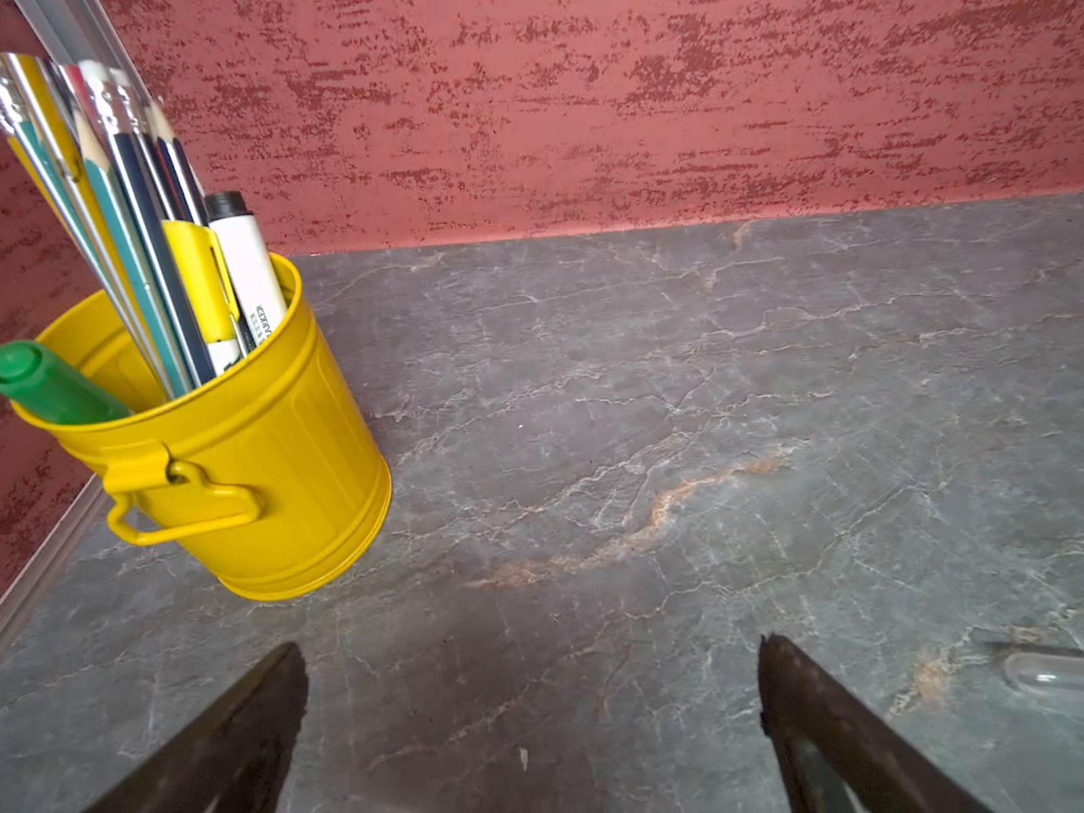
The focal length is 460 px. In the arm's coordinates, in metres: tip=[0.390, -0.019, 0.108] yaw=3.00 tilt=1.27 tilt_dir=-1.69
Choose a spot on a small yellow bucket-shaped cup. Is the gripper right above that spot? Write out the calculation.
Small yellow bucket-shaped cup: at (293, 450)
Where the gripper would land: (553, 765)
Error right in the picture ≈ -0.091 m
Error up in the picture ≈ 0.078 m
Picture right, in the arm's axes = (cos(yaw), sin(yaw)) = (cos(3.00), sin(3.00)) = (-0.990, 0.141)
Picture up, in the arm's axes = (-sin(yaw), cos(yaw)) = (-0.141, -0.990)
Move = error right × picture right + error up × picture up = -0.091 × (-0.990, 0.141) + 0.078 × (-0.141, -0.990) = (0.079, -0.090) m
Target = tip + move = (0.390, -0.019) + (0.079, -0.090) = (0.469, -0.109) m
Length of the move = √(0.079² + (-0.090)²) = 0.120 m
Lined up (within 0.02 m)? 0.120 ≥ 0.02, so no
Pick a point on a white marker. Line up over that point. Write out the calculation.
White marker: at (248, 264)
Where the gripper would land: (553, 765)
Error right in the picture ≈ -0.109 m
Error up in the picture ≈ 0.130 m
Picture right, in the arm's axes = (cos(yaw), sin(yaw)) = (cos(3.00), sin(3.00)) = (-0.990, 0.141)
Picture up, in the arm's axes = (-sin(yaw), cos(yaw)) = (-0.141, -0.990)
Move = error right × picture right + error up × picture up = -0.109 × (-0.990, 0.141) + 0.130 × (-0.141, -0.990) = (0.090, -0.144) m
Target = tip + move = (0.390, -0.019) + (0.090, -0.144) = (0.480, -0.163) m
Length of the move = √(0.090² + (-0.144)²) = 0.170 m
Already lined up (within 0.02 m)? 0.170 ≥ 0.02, so no
